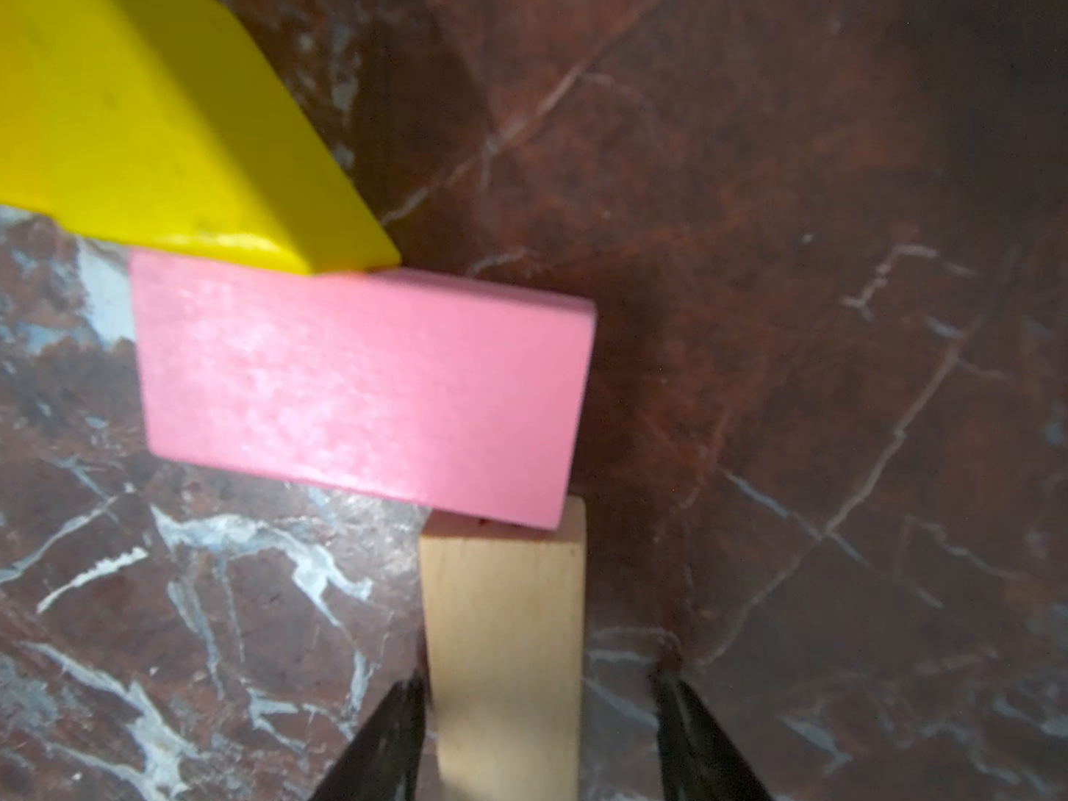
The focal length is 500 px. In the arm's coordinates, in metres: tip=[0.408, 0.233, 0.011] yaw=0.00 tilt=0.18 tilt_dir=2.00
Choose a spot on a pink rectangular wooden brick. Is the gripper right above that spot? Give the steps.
Pink rectangular wooden brick: at (365, 387)
Going straight down, the gripper lands at: (542, 698)
Offset right in the picture ~ -0.023 m
Offset up in the picture ~ 0.060 m
Picture right, in the arm's axes = (cos(yaw), sin(yaw)) = (cos(0.00), sin(0.00)) = (1.000, 0.000)
Picture up, in the arm's axes = (-sin(yaw), cos(yaw)) = (0.000, 1.000)
Move = offset right * picture right + offset up * picture up = -0.023 * (1.000, 0.000) + 0.060 * (0.000, 1.000) = (-0.023, 0.060) m
New position = tip + move = (0.408, 0.233) + (-0.023, 0.060) = (0.385, 0.293) m
Length of the move = sqrt((-0.023)**2 + 0.060**2) = 0.064 m
Lined up (within 0.02 m)? 0.064 >= 0.02, so no
